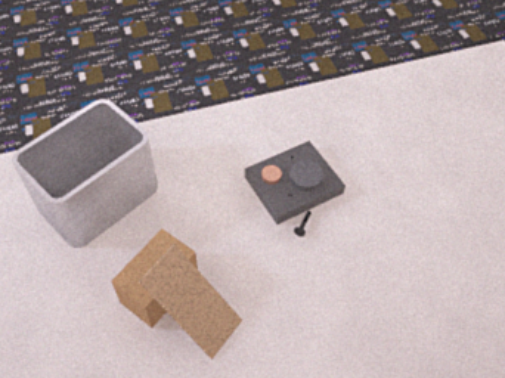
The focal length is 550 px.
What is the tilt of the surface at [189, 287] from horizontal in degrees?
39

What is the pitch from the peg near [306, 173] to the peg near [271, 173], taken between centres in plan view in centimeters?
4

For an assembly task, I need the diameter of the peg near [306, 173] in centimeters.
4

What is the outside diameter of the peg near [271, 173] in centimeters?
2

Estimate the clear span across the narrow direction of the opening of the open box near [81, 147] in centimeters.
8

